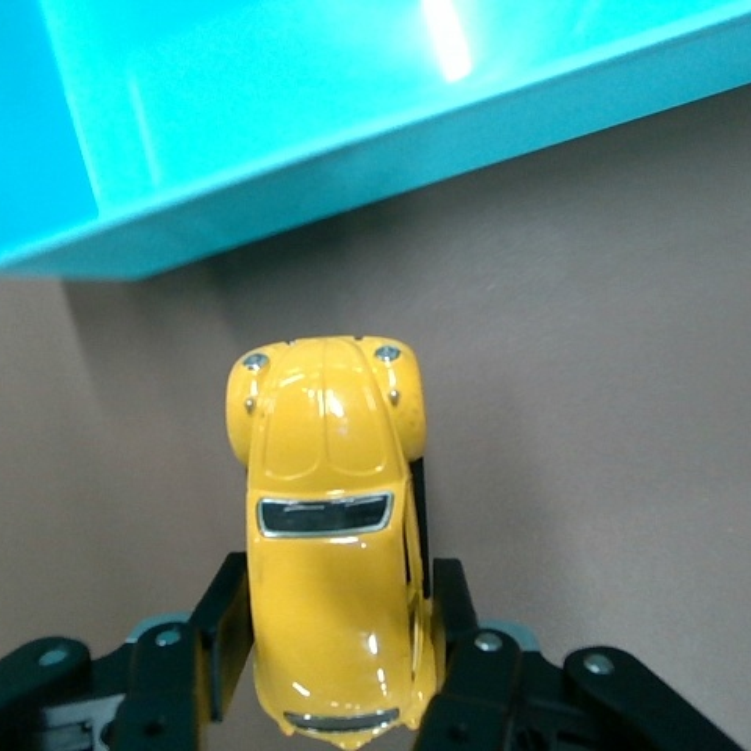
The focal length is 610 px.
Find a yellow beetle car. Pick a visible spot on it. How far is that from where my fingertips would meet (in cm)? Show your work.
Where the fingertips would meet: pixel (343, 611), depth ≈ 16.4 cm
Yellow beetle car: pixel (330, 532), depth ≈ 13.4 cm
Forward = object depth − fingertip depth = 13.4 − 16.4 = -3.0 cm
Right of the fingertips ≈ -0.1 cm
Down from the fingertips ≈ -2.9 cm
Total distance = √(forward² + right² + down²) = √((-3.0)² + (-0.1)² + (-2.9)²) = 4.2 cm
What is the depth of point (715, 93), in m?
0.238
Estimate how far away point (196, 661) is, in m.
0.111
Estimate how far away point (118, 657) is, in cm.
11.8
